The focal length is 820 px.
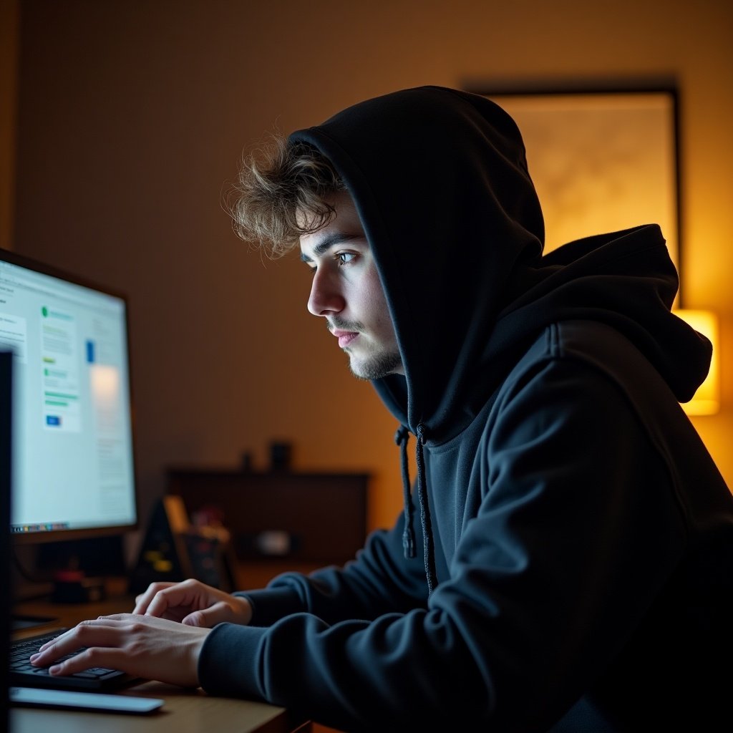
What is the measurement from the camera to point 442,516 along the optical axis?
1257 millimetres

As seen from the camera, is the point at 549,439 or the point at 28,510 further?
the point at 28,510

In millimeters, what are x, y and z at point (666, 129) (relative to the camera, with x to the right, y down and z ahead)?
(1053, -829, 2891)

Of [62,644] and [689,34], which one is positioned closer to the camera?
[62,644]

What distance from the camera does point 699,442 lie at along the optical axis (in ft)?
3.02

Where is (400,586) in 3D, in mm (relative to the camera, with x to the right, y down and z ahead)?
(57, 368, 1380)

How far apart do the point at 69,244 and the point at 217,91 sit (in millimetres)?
791

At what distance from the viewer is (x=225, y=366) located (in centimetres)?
298

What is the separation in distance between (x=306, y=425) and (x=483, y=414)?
1.90m

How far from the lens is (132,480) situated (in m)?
1.55

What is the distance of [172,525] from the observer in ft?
5.30

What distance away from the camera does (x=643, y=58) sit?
2928 mm

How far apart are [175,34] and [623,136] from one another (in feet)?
5.53

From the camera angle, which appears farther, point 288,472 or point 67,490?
point 288,472

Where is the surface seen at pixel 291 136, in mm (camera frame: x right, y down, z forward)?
(-114, -352, 1262)

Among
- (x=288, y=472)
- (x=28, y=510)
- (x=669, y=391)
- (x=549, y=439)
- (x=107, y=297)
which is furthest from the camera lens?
(x=288, y=472)

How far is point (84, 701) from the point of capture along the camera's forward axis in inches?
30.4

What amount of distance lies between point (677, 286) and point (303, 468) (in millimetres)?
1995

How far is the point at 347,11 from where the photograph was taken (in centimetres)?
303

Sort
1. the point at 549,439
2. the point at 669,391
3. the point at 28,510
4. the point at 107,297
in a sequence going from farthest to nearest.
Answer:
the point at 107,297
the point at 28,510
the point at 669,391
the point at 549,439

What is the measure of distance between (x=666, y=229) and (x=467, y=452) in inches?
80.3

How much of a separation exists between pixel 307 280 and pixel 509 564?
2305 millimetres

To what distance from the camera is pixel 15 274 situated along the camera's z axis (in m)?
1.22
